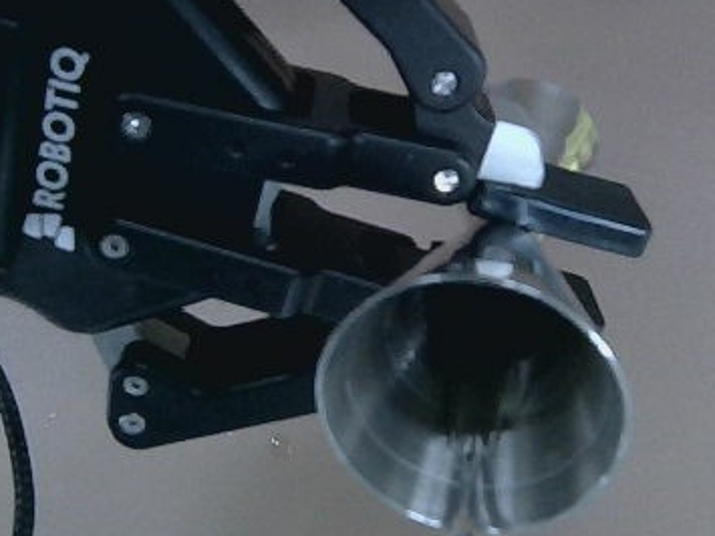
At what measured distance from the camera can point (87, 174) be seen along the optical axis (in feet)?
0.512

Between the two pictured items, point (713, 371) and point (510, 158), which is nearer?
point (510, 158)

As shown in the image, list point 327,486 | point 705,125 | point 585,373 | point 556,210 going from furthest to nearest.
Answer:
1. point 327,486
2. point 705,125
3. point 556,210
4. point 585,373

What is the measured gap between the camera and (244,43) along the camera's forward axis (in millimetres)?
150

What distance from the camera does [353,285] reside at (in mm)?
164

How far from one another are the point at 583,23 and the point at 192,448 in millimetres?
263

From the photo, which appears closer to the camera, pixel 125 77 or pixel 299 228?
pixel 125 77

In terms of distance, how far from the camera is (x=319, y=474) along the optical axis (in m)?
0.440

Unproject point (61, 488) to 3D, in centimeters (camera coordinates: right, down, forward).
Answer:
(-14.7, 11.0, 47.0)

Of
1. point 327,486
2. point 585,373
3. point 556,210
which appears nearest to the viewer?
point 585,373

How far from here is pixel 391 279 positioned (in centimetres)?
16.7

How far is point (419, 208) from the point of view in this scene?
40.0 centimetres

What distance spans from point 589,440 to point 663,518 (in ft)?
1.001

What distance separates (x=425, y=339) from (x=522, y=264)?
3.2 cm

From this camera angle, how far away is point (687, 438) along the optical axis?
40.0 cm

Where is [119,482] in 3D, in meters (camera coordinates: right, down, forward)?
(-0.116, 0.105, 0.463)

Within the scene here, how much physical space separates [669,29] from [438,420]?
0.260 m

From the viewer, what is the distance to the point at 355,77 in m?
0.392

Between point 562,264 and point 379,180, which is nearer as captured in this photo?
point 379,180

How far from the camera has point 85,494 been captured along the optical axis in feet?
1.537

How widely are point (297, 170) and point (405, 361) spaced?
0.125ft

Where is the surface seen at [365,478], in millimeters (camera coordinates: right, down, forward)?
(1, 32, 141)

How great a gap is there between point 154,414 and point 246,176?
53mm
